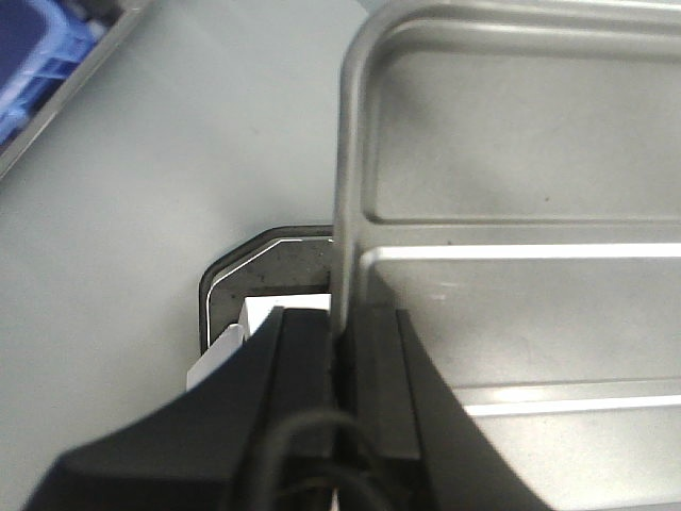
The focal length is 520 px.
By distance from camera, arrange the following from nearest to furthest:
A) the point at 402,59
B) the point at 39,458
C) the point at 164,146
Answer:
the point at 402,59 < the point at 164,146 < the point at 39,458

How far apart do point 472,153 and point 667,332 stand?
0.090 metres

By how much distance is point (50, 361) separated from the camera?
2.996 ft

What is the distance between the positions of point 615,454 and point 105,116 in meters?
0.867

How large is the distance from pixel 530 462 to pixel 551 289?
62 mm

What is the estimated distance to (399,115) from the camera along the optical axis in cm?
13.9

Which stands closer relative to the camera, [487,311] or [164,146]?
[487,311]

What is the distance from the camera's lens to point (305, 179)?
1.040m

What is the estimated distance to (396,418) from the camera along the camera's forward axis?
0.080 metres

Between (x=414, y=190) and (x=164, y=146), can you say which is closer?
(x=414, y=190)

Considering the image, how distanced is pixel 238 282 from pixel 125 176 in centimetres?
26.6

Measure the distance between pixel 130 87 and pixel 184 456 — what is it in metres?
0.891

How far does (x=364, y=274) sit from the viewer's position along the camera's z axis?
0.145m

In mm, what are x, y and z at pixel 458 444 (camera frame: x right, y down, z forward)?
(19, 30, 75)

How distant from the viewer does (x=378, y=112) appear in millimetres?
137

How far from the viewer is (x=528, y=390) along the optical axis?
0.160 meters

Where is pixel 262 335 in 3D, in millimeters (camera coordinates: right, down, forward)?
(-13, 20, 103)

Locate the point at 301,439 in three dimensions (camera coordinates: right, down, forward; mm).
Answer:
(-4, 31, 79)

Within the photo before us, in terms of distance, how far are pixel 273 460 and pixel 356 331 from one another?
0.039 m

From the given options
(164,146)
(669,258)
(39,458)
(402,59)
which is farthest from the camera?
(39,458)

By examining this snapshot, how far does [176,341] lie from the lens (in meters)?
0.965

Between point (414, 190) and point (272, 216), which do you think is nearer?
point (414, 190)

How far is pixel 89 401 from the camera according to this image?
928mm
